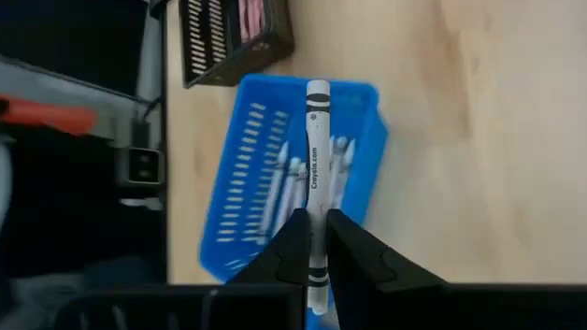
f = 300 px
In this photo, does point (x=293, y=71) lie less than 14 centimetres from the point the shot was taken from?
Answer:
No.
In this photo, does point (x=383, y=147) lie less than 47 centimetres from the point the shot was taken from?
Answer:
Yes.
In this photo, does point (x=211, y=255) lie less than 40 centimetres from the point the shot was taken from?
Answer:
Yes.
In this photo, does point (x=393, y=230) lie less than 33 centimetres from the point the shot was taken from?
Answer:
Yes.
In this photo, does point (x=548, y=145) lie less than 40 centimetres from the point the shot was taken from?
Answer:
Yes.
In this photo, does point (x=377, y=46) lie less than 50 centimetres from the point the shot was taken from?
Answer:
Yes.
Q: distance between point (x=293, y=71) and point (x=383, y=147)? No need to be exact. Don't use digits.
Answer:
Eleven centimetres.
